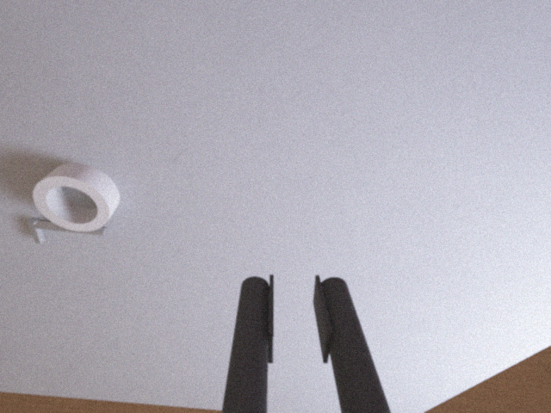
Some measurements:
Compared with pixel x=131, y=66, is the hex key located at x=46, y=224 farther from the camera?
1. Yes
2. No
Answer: 1
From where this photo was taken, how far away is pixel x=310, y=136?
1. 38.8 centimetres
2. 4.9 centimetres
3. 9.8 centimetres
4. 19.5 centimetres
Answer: 4
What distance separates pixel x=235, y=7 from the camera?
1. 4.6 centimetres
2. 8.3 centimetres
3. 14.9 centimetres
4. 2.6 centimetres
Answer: 3
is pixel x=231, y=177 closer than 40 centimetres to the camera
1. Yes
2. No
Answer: 1
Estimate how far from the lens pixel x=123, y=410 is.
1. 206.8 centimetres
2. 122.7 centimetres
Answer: 1
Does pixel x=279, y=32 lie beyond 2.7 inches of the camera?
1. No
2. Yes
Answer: 2
